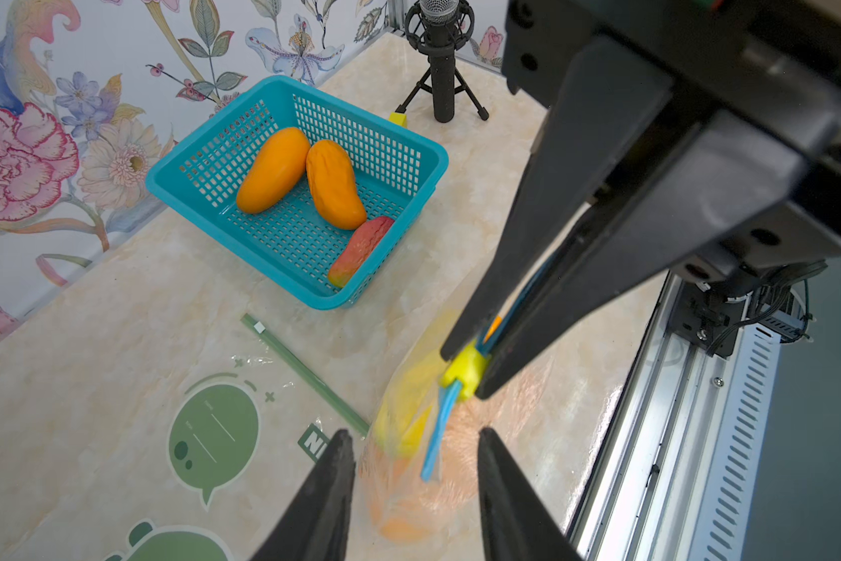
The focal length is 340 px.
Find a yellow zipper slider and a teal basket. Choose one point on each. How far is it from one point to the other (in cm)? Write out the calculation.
Yellow zipper slider: at (464, 373), depth ≈ 10.0 cm
Teal basket: at (174, 193), depth ≈ 47.1 cm
Difference across the image ≈ 37.1 cm
Depth difference = 47.1 - 10.0 = 37.1 cm
Straight-line distance = √(difference across the image² + depth difference²) = √(37.1² + 37.1²) = 52.5 cm
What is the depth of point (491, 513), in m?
0.083
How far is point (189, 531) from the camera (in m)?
0.351
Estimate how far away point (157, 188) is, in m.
0.437
